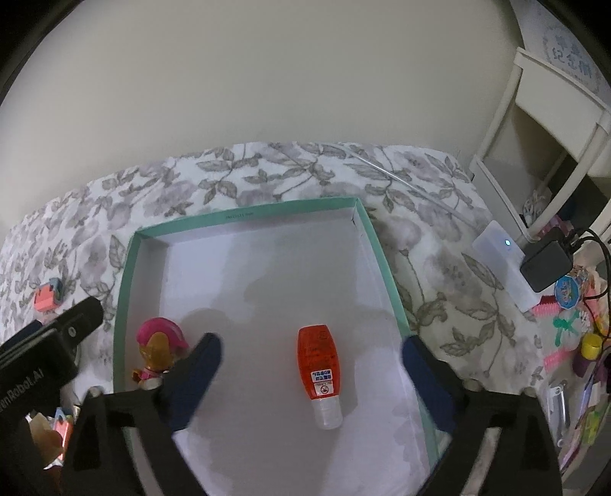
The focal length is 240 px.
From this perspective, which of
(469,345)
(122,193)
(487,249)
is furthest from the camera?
(122,193)

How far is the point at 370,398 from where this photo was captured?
0.15m

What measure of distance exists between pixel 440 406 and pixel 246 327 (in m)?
0.15

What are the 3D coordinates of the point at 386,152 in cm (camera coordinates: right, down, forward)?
(11.8, -18.0, 31.8)

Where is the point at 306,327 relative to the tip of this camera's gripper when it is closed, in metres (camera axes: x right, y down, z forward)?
(-0.003, 0.005, 0.034)

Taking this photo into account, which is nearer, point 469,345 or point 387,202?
point 469,345

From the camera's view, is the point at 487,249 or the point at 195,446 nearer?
the point at 195,446

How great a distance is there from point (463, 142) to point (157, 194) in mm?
528

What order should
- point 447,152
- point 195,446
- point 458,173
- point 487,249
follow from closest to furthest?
point 195,446 < point 487,249 < point 458,173 < point 447,152

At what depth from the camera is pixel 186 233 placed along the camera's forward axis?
0.695 feet

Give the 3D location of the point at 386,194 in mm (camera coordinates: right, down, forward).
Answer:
(94, -92, 268)

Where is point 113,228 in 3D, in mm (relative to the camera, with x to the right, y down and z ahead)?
(-263, -54, 230)

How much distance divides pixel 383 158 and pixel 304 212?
0.18m

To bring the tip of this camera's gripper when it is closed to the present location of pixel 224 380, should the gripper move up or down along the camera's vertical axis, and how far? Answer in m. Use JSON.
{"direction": "down", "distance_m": 0.049}

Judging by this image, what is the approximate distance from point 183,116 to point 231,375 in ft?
1.19

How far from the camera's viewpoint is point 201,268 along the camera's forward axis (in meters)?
0.20

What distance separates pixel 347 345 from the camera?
177 millimetres

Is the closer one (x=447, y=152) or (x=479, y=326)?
(x=479, y=326)

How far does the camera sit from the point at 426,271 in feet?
0.71

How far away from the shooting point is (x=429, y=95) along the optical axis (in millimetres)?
267

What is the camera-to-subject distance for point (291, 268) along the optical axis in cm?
20.8

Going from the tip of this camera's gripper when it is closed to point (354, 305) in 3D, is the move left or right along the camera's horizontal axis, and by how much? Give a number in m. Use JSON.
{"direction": "right", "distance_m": 0.037}

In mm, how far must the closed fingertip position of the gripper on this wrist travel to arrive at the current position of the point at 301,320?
57

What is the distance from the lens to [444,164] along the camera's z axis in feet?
1.05

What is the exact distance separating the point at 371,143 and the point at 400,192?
119 millimetres

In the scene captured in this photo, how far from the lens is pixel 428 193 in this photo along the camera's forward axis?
0.901 ft

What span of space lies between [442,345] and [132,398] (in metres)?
0.22
